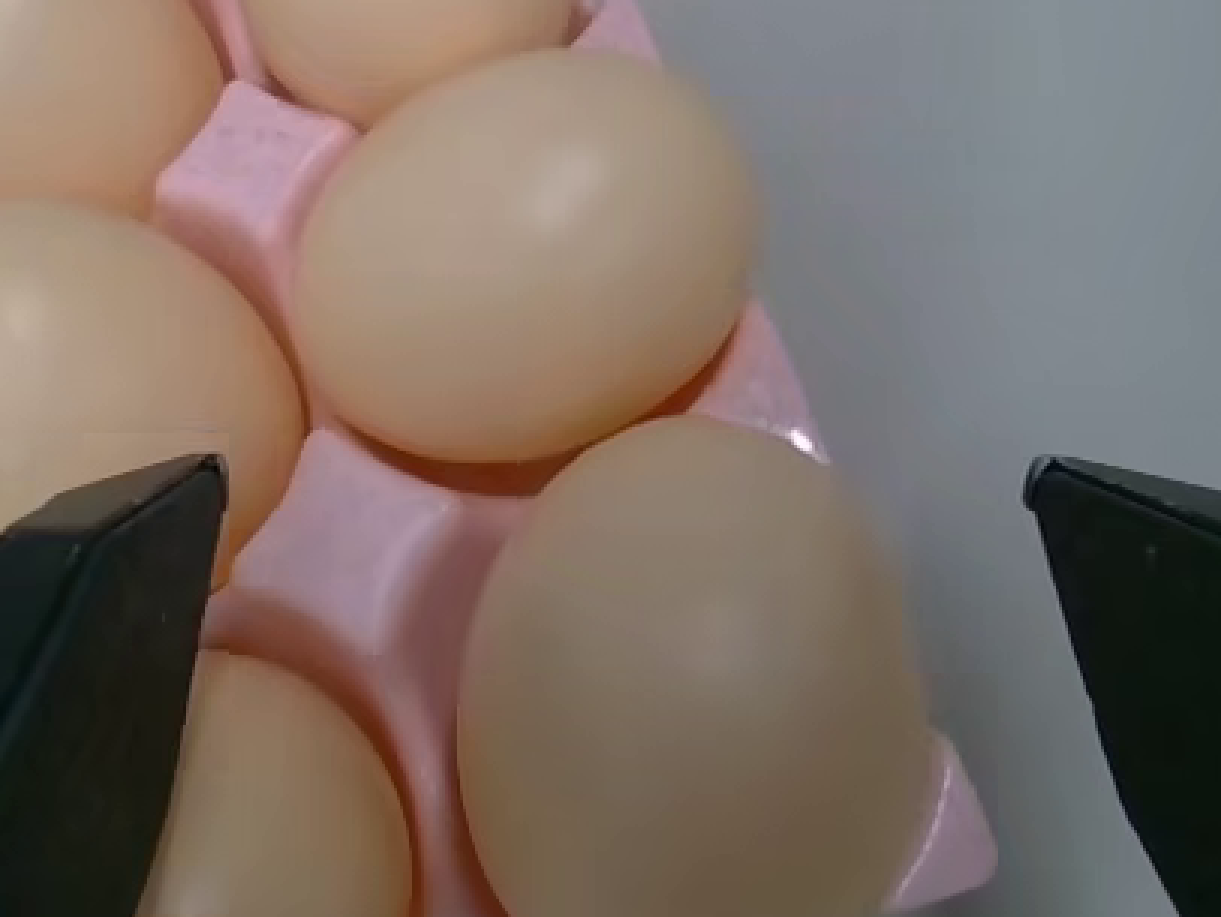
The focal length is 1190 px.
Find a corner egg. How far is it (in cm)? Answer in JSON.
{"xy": [693, 714], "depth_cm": 8.4}
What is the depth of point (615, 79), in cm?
11.0
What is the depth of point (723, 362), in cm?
11.3
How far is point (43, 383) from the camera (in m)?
0.103
